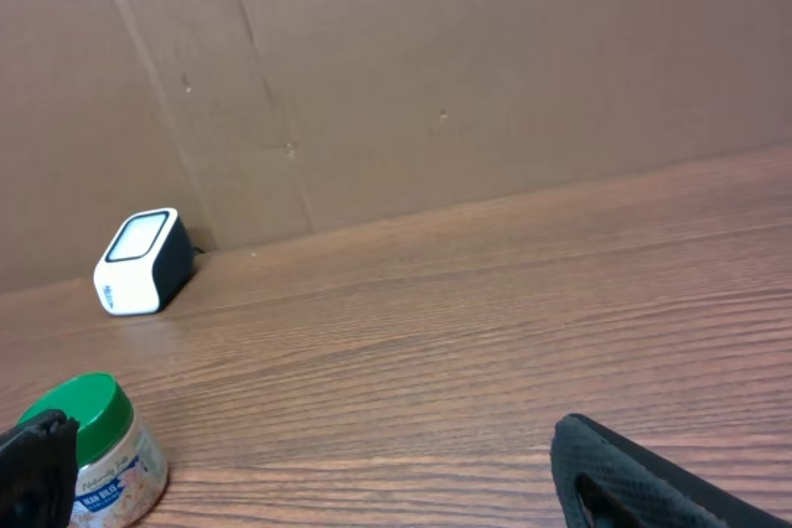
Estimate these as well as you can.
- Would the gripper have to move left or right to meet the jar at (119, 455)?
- Left.
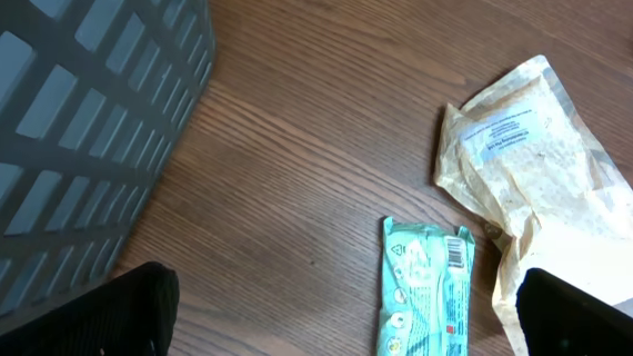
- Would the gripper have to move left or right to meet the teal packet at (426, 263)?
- Right.
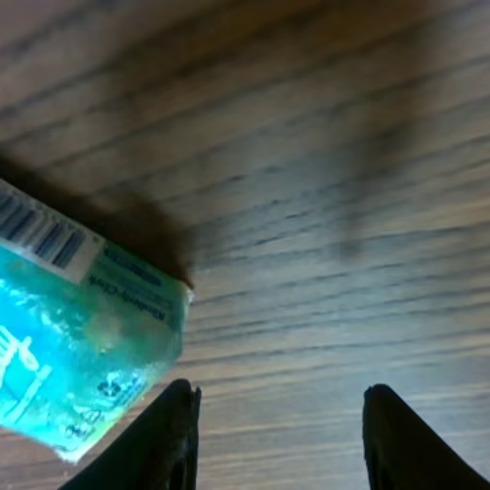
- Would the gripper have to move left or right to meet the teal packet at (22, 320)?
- Left.
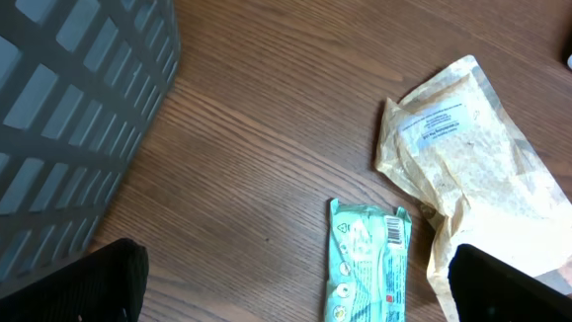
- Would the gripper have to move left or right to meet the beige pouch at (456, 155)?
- Right.
